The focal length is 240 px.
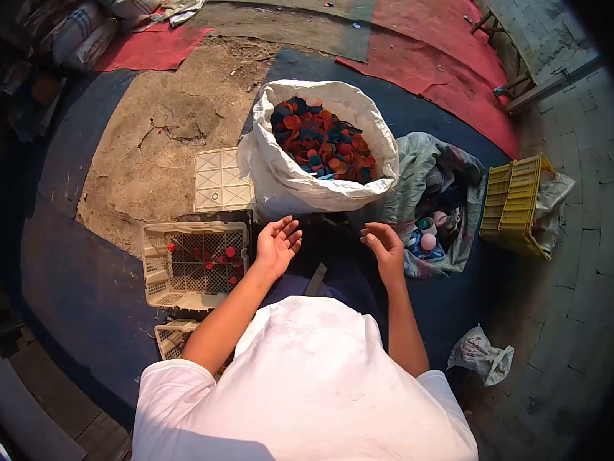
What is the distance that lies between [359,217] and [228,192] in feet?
2.111

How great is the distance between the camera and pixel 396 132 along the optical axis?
1563 millimetres

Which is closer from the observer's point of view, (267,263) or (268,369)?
(268,369)

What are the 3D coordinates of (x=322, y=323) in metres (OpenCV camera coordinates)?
(0.026, 0.146, 0.350)

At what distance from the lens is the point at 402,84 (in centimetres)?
156.1

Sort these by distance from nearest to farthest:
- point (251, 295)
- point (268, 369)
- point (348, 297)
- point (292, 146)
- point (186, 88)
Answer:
point (268, 369) < point (251, 295) < point (348, 297) < point (292, 146) < point (186, 88)

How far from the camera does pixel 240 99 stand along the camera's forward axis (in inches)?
55.93

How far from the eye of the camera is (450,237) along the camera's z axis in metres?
0.855

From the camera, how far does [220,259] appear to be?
0.983m

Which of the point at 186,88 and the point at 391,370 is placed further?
the point at 186,88

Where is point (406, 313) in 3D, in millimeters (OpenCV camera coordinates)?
(208, 169, 434)

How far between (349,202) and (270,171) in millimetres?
203

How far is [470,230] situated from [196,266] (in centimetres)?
120.1

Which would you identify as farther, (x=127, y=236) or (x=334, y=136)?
(x=127, y=236)

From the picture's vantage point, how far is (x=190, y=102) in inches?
55.60

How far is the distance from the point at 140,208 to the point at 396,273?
1.689 meters

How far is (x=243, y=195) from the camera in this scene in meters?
1.125

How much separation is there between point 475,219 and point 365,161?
52.8 cm

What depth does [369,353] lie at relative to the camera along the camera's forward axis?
283 mm

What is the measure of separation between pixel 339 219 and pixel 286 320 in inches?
29.41

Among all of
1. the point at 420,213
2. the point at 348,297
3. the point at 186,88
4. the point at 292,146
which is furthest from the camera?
the point at 186,88

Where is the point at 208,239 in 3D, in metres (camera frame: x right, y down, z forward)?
(-0.440, 0.040, 0.988)

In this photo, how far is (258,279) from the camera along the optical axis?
0.464m
